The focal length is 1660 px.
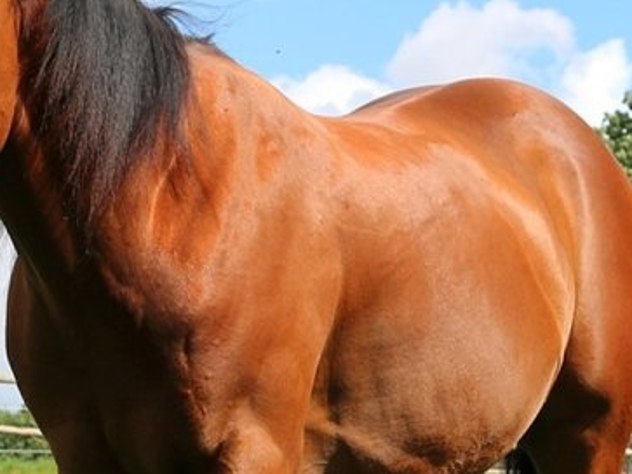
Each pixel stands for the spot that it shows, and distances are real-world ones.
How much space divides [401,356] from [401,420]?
0.49 feet

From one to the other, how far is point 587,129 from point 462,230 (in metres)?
1.32

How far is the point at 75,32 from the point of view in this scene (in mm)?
3330

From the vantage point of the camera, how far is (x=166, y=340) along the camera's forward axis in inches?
135

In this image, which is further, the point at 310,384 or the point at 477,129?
the point at 477,129

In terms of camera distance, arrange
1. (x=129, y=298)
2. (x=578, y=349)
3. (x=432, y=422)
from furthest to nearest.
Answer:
(x=578, y=349) > (x=432, y=422) > (x=129, y=298)

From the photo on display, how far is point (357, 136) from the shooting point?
4.25 meters

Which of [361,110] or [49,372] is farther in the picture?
[361,110]

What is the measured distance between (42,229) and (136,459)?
1.71 feet

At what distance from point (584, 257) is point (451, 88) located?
744 mm

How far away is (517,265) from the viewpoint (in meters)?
4.47

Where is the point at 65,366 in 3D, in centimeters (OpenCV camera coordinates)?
(-54, 28, 355)

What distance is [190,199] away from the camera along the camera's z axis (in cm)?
351

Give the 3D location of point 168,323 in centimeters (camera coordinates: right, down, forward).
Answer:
(-31, 18, 341)

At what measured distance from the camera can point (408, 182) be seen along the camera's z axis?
13.8 ft

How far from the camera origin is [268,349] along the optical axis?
3.53 metres

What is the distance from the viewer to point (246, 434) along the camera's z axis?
344 cm

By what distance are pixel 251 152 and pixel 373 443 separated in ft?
2.45

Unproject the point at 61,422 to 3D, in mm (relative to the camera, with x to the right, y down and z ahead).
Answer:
(-551, 402, 3575)

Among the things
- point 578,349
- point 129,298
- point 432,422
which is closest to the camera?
point 129,298

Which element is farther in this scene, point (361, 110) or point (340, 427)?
point (361, 110)

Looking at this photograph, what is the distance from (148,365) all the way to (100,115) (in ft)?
1.74

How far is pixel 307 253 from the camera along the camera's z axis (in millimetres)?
3703
